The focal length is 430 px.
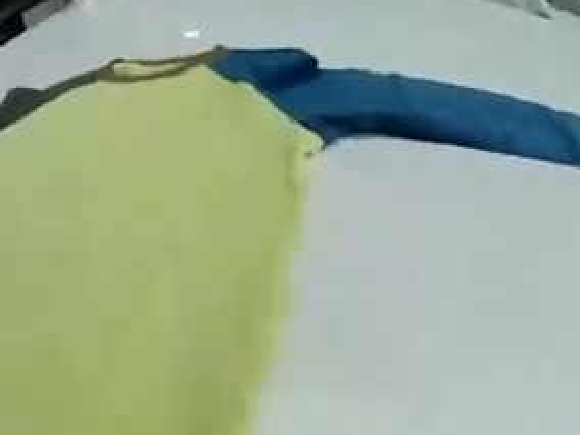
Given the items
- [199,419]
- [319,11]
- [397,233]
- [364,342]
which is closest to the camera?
[199,419]

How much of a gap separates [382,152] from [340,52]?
0.656 ft

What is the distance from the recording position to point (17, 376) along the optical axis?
0.161 metres

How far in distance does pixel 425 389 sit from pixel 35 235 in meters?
0.234

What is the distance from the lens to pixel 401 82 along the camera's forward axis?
1.195ft

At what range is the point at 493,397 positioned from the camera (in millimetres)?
153

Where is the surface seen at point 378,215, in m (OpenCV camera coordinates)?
(0.048, -0.003, 0.234)

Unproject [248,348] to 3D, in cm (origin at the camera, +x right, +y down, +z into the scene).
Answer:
(-1.7, 5.4, 17.2)

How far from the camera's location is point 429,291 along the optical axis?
0.194 m

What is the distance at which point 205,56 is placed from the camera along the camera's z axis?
0.436 meters

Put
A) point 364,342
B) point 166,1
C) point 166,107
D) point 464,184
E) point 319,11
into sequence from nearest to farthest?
point 364,342 → point 464,184 → point 166,107 → point 319,11 → point 166,1

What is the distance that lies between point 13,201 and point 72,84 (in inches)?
8.44

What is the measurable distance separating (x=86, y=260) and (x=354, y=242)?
0.467 ft

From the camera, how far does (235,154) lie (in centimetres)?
28.2

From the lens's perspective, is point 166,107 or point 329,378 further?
point 166,107

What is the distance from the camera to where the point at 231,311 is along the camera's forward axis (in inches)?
7.34

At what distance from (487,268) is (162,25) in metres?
0.576

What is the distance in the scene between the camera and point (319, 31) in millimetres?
495

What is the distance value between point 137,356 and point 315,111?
22.2cm

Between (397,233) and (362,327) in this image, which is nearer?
(362,327)

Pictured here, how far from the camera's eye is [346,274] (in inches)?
7.96

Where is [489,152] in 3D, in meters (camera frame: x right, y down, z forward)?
(0.143, -0.054, 0.288)

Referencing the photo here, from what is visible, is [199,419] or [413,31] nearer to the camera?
[199,419]
